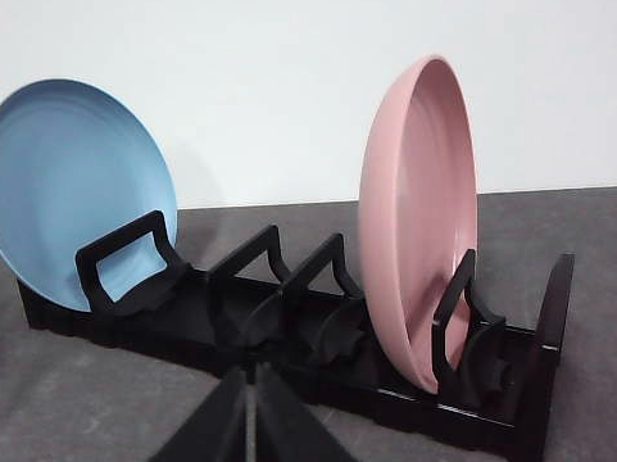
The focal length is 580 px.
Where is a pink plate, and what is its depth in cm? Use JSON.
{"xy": [423, 217], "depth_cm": 40.2}
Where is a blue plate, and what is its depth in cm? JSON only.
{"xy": [72, 193], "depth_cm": 50.7}
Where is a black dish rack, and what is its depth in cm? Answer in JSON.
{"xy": [340, 339], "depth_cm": 41.6}
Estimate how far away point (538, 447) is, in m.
0.31
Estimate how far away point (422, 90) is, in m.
0.36
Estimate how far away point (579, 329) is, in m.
0.44
